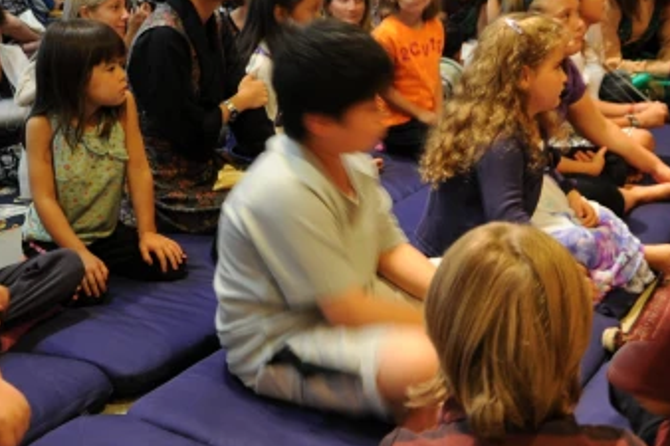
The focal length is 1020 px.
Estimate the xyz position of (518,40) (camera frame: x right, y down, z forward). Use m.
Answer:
(0.43, -0.42, 2.35)

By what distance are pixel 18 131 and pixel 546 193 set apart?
2.64 meters

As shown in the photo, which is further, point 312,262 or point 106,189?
point 106,189

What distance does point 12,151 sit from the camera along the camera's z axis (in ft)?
14.8

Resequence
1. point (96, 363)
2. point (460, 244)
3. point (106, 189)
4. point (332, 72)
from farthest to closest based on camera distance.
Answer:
point (106, 189) > point (96, 363) > point (332, 72) > point (460, 244)

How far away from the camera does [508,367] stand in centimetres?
108

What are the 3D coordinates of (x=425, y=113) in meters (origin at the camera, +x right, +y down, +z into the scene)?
(0.33, -0.40, 3.74)

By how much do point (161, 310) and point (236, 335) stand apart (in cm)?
55

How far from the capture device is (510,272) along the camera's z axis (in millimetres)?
1093

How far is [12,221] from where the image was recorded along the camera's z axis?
156 inches

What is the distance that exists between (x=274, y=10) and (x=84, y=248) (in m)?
1.11

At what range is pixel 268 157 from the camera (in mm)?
1965

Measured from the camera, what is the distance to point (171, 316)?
2574 millimetres

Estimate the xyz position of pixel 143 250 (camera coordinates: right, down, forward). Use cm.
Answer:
(-52, 8, 279)

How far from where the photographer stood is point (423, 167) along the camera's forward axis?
8.22 ft

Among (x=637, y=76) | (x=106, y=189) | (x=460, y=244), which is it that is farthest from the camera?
(x=637, y=76)

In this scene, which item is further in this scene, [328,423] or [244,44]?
[244,44]

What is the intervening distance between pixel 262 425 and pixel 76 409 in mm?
458

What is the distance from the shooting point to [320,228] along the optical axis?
1905 mm

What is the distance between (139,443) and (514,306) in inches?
43.9

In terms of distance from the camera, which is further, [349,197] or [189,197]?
[189,197]

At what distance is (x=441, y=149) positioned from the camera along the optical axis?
243 centimetres

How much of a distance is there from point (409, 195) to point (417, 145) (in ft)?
1.41
